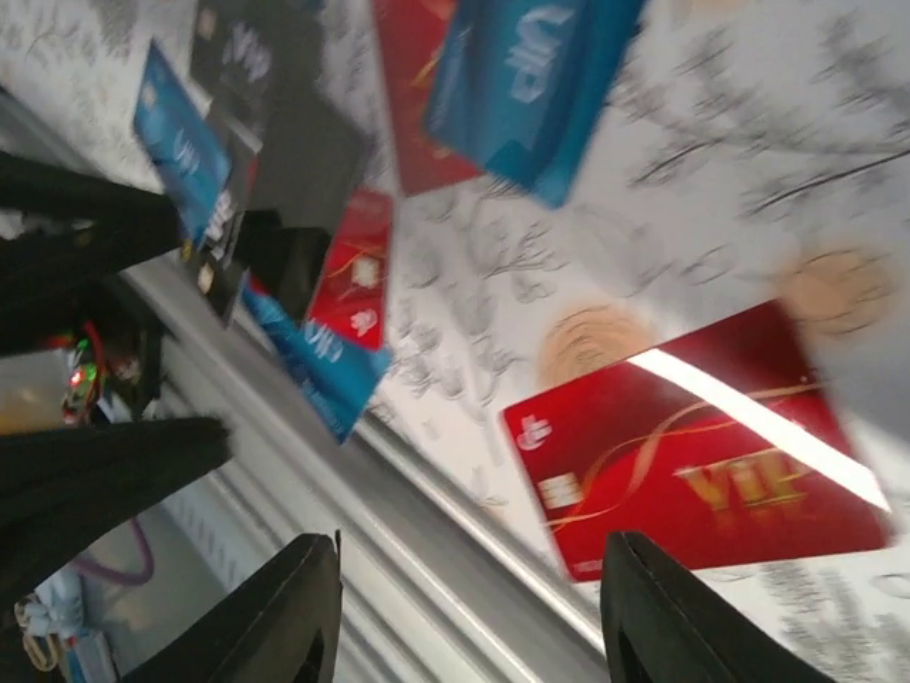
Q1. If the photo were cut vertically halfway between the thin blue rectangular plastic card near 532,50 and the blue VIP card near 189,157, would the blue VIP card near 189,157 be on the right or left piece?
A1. Left.

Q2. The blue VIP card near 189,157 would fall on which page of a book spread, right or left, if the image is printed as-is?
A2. Left.

